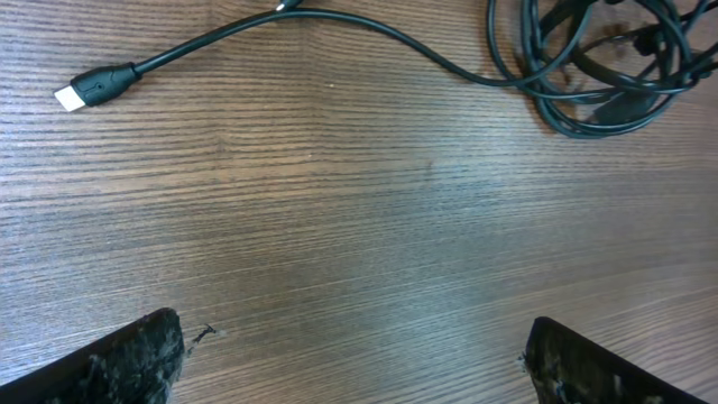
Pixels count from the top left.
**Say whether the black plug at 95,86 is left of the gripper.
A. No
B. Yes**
B

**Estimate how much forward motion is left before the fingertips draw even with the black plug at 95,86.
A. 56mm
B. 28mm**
A

